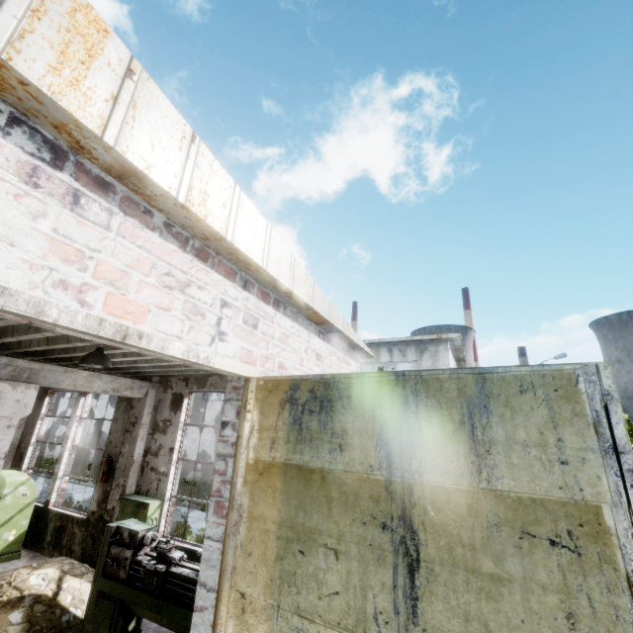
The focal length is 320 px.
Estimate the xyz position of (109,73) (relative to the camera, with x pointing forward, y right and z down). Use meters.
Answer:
(1.89, -1.24, -1.45)

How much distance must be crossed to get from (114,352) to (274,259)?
159 inches

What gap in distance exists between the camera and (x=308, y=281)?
4074mm

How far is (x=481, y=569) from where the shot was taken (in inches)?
71.7

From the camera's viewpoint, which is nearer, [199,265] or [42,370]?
[199,265]

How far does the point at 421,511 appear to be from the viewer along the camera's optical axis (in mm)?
2057

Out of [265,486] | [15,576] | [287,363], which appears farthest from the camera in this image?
[15,576]

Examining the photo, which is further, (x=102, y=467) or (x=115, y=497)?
(x=102, y=467)

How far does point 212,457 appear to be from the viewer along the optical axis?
738 inches

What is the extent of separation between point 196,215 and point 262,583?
2875 millimetres

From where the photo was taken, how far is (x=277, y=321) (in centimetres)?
378

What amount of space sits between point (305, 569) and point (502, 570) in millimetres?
1320

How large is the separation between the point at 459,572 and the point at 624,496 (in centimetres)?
97

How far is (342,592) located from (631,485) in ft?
6.00

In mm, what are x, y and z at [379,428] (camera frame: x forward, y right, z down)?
(2363, 469, 838)

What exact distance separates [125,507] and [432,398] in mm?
7960

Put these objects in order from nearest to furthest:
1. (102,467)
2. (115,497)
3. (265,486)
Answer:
(265,486), (115,497), (102,467)

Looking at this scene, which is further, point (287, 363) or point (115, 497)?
point (115, 497)

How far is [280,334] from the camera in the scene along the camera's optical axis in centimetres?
381

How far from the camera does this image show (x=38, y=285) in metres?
1.67

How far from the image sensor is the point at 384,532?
213 cm

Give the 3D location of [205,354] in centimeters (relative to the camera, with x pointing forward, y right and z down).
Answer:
(267, -94, 32)

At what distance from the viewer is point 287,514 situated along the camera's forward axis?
2.51 metres
